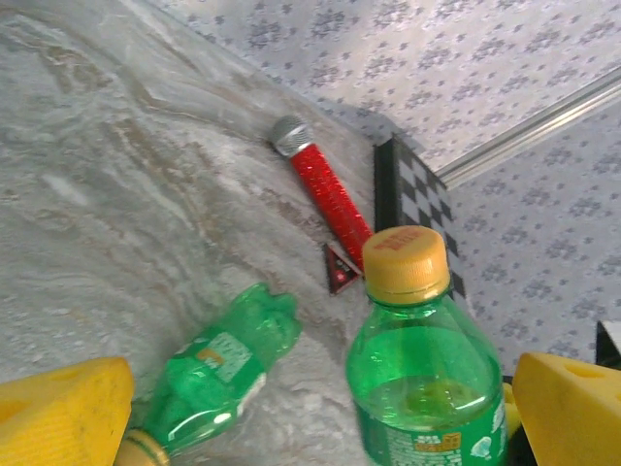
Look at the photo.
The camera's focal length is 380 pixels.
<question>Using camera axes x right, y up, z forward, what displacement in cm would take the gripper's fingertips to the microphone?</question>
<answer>(-2.8, 14.8, 35.2)</answer>
